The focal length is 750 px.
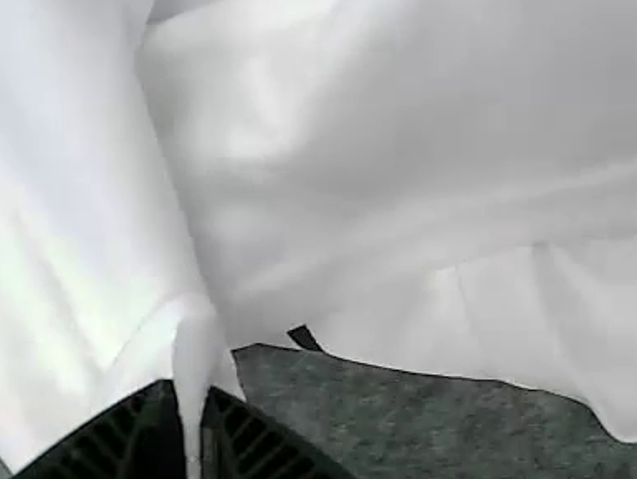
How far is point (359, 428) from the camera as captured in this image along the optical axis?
217 millimetres

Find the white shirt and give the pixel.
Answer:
(369, 141)

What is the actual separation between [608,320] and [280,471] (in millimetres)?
119

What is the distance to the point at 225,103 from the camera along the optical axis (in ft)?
0.529

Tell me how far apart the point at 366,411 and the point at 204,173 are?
9.0cm

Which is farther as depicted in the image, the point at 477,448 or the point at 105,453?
the point at 477,448

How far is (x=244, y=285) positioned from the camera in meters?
0.175

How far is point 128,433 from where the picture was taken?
11.2 cm

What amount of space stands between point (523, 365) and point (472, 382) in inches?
0.69

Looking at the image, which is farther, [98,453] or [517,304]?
[517,304]

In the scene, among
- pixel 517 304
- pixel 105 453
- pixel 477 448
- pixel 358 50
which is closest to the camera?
pixel 105 453

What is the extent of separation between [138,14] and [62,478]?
0.096m

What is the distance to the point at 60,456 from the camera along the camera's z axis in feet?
0.336

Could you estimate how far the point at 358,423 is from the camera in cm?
21.6

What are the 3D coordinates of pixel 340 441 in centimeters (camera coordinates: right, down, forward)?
(0.6, 5.9, 21.9)

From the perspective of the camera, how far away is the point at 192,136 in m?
0.163

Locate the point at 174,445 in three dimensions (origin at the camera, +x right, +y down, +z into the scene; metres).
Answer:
(-0.024, 0.034, 0.121)

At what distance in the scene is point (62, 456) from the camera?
10.2 cm
